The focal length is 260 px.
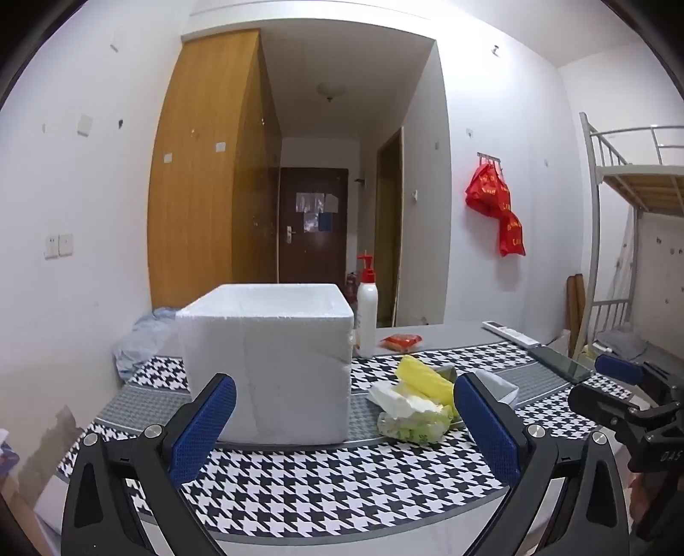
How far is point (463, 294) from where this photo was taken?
1.537 meters

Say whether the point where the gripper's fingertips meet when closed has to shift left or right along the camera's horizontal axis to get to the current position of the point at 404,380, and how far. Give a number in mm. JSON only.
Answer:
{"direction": "right", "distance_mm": 81}

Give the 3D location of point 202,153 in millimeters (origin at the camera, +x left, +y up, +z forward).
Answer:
(831, 848, 1219)

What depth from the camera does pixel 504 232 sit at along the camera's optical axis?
143.5 centimetres

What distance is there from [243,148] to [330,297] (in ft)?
5.139

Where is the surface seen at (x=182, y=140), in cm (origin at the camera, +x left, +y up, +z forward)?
(98.2, 95.5, 117.0)

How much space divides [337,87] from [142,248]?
89.74 inches

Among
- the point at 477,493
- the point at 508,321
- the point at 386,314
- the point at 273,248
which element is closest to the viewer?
the point at 477,493

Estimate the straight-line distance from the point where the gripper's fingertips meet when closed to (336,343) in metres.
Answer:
0.118

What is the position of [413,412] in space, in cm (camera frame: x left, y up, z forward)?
(-7.7, -12.8, 26.6)

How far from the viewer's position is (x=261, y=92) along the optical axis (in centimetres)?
160.3

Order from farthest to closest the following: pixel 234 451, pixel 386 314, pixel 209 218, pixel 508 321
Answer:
pixel 386 314, pixel 508 321, pixel 209 218, pixel 234 451

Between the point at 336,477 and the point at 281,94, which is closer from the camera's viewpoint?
the point at 336,477

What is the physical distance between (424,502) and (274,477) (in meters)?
0.154

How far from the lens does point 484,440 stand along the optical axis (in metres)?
0.077

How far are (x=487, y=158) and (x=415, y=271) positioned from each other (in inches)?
40.07

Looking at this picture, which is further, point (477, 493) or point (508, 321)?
point (508, 321)

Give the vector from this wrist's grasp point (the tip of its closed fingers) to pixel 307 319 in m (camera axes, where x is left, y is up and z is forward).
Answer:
(0.033, 0.015, 0.107)

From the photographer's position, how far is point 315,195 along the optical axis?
148.68 inches

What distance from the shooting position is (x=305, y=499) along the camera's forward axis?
7.72 inches

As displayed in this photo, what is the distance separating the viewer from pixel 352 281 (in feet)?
13.055

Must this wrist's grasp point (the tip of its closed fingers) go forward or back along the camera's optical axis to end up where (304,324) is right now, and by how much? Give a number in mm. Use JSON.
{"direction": "forward", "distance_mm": 107}

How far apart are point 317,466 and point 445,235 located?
1.537 meters

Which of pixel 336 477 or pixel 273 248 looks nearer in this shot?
pixel 336 477

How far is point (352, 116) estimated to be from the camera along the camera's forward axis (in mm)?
2763

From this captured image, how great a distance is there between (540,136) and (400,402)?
93.13 inches

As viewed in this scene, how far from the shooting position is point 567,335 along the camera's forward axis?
163.1 cm
